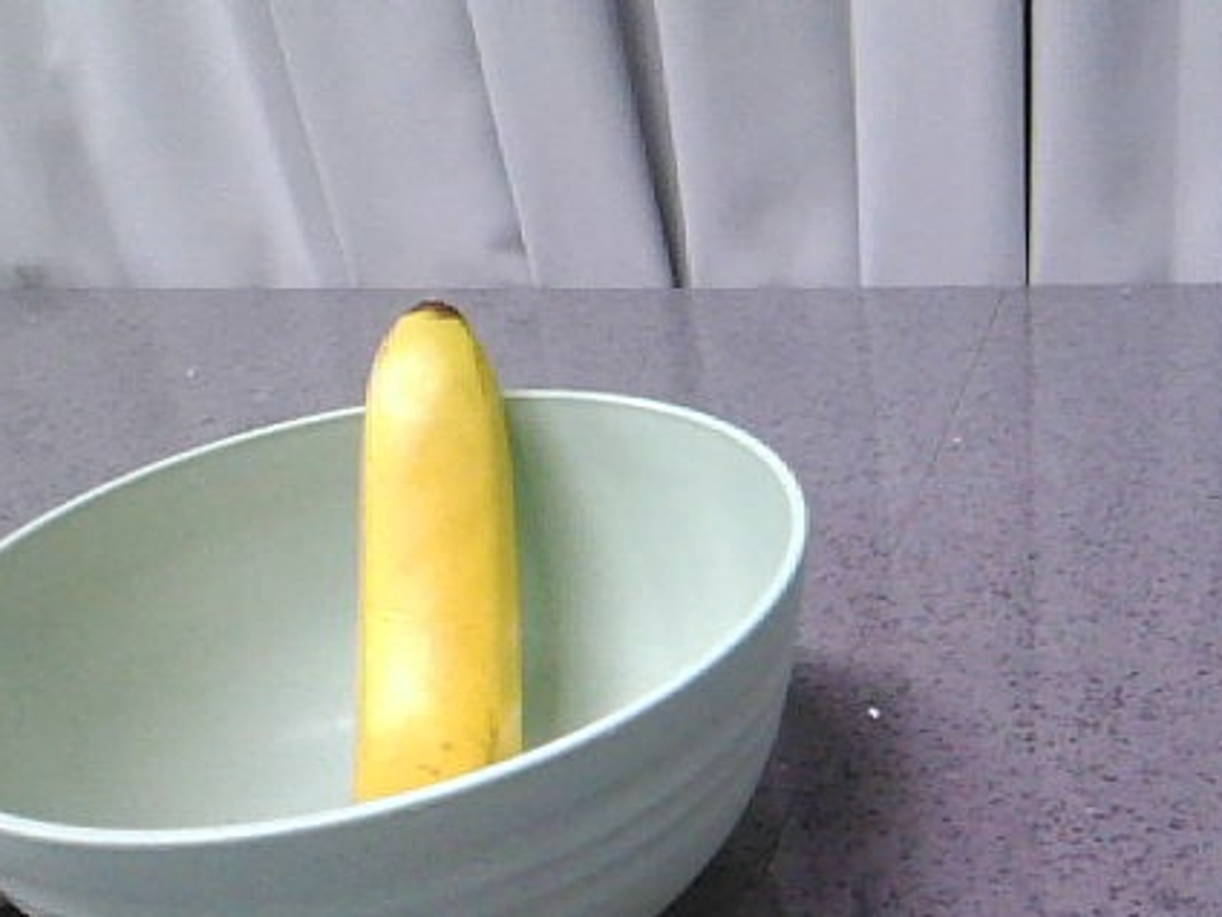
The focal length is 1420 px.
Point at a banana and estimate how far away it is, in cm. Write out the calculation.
Pixel: (439, 540)
Opposite edges: (361, 550), (517, 550)
Size in pixels = 517 − 361 = 156 px
Actual size ≈ 3.8 cm
Depth = focal length × actual size ÷ size in pixels = 1420 × 3.8 ÷ 156 = 34.6 cm
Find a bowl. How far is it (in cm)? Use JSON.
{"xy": [131, 676], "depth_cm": 36.4}
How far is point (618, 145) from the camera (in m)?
0.761
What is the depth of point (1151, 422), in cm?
57.4
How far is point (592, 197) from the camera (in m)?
0.780
